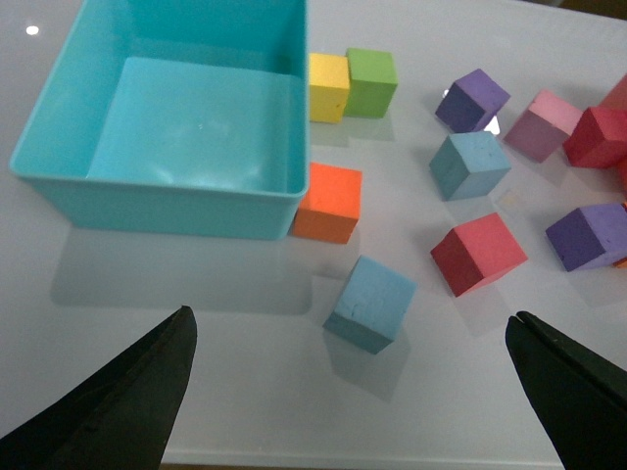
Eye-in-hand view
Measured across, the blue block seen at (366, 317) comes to 6 centimeters.
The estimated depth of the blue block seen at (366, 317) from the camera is 33 centimeters.
